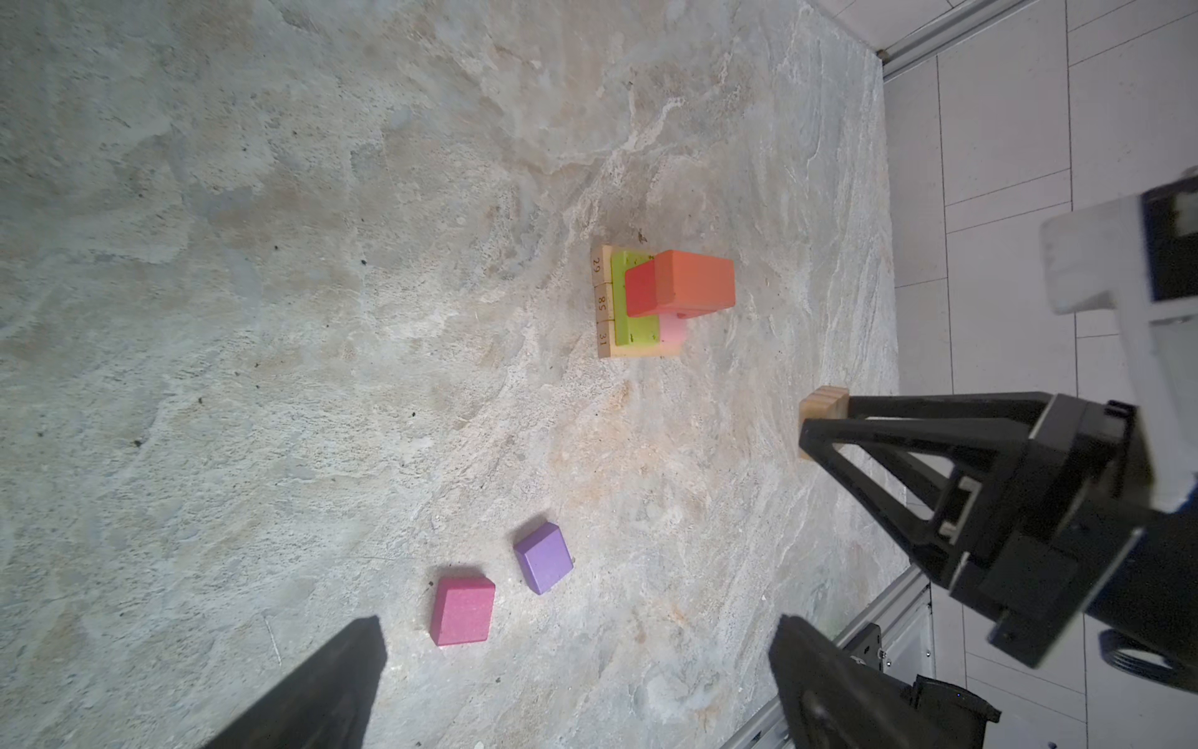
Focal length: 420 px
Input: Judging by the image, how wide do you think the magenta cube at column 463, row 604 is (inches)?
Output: About 1.3 in.
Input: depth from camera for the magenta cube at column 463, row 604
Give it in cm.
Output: About 23.7 cm.
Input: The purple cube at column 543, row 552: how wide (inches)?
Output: About 1.2 in.
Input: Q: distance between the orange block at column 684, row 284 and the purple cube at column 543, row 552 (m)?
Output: About 0.181 m.
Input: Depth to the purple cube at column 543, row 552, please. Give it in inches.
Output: About 10.5 in.
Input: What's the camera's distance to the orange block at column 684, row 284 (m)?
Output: About 0.260 m.
